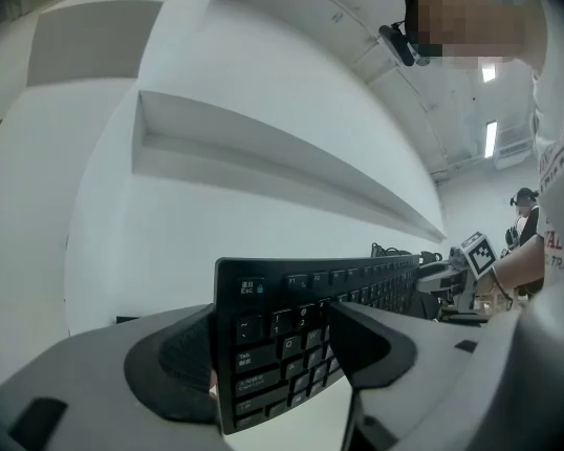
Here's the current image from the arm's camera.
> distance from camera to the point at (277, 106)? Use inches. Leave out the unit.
16
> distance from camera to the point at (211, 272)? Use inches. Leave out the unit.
16
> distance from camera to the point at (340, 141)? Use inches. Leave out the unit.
22
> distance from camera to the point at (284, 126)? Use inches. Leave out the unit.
16
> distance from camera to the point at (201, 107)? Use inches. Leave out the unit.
12
